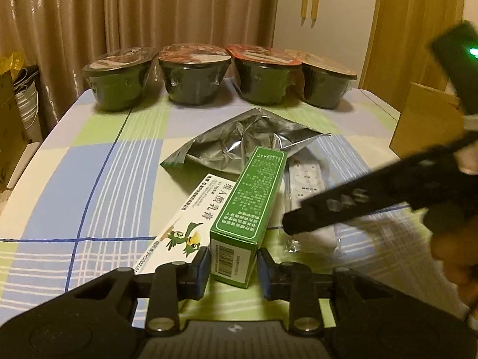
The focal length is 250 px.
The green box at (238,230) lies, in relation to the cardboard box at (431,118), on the left side of it in the image.
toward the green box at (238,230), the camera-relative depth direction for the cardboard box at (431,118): closer
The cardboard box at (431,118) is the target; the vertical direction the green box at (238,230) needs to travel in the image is up.
